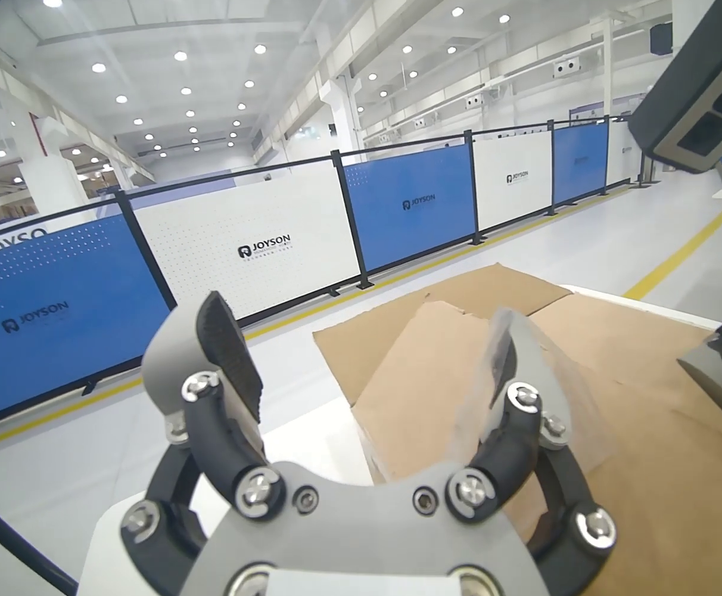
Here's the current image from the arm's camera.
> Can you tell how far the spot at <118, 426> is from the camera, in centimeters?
It's roughly 148.8cm from the lens.
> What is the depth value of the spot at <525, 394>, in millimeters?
About 83mm from the camera.
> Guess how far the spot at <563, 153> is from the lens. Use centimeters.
I'd say 312.1cm.
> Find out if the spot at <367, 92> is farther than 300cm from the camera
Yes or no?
yes
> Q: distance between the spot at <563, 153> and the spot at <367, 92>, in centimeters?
The distance is about 424.3cm.
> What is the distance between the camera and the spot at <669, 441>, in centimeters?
Roughly 13.6cm from the viewpoint.
